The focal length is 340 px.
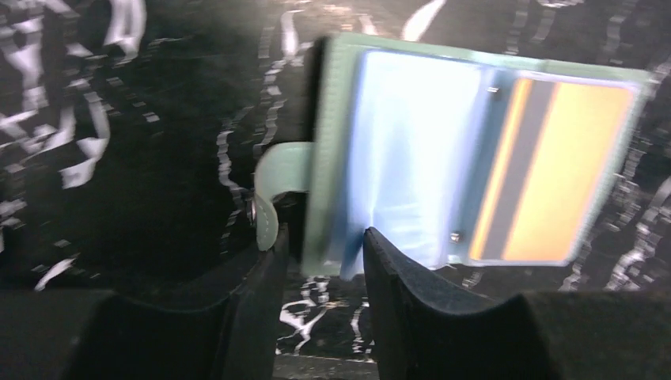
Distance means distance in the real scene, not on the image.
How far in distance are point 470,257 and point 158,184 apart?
0.476 feet

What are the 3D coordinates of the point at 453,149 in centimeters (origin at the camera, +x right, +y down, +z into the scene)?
(5.4, -1.9, 15.0)

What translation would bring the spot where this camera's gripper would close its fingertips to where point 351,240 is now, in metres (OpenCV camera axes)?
(0.012, 0.003, 0.005)

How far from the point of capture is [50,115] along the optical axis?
0.116 metres

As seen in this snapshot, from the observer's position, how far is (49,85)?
113mm

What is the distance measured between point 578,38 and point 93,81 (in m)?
0.197

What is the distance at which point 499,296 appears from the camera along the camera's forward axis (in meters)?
0.205

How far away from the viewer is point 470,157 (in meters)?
0.154

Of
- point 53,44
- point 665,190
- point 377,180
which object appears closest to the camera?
point 53,44

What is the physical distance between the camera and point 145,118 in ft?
0.404

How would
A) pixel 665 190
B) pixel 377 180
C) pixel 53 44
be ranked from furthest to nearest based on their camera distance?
pixel 665 190 → pixel 377 180 → pixel 53 44

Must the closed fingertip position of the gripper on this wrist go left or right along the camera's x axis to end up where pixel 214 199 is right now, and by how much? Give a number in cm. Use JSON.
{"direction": "left", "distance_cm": 4.5}

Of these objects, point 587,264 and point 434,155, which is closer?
point 434,155

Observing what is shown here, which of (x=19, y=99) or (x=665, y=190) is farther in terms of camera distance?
(x=665, y=190)

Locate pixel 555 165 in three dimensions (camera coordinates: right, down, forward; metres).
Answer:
(0.103, -0.013, 0.155)

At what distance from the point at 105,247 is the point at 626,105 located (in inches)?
9.11

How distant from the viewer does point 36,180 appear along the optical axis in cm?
12.3

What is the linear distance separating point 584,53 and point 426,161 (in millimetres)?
89

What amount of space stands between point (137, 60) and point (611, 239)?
267 mm

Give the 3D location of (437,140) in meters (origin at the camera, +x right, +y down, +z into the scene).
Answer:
(0.046, -0.023, 0.147)

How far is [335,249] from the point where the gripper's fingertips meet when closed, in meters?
0.012

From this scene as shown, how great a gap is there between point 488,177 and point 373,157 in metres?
0.055

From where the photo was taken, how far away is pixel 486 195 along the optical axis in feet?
0.510

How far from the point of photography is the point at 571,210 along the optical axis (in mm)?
167

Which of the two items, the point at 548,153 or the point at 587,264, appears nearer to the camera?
the point at 548,153

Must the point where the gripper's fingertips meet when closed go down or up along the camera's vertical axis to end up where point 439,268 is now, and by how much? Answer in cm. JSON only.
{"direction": "down", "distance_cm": 2.3}

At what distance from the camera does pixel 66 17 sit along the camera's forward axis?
107 millimetres
